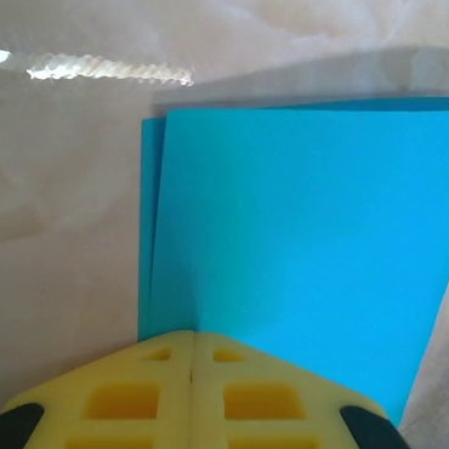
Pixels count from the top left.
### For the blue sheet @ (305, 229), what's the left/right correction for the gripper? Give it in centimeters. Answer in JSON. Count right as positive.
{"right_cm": 2.2}

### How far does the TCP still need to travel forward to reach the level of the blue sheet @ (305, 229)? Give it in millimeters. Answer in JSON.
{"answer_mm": 10}

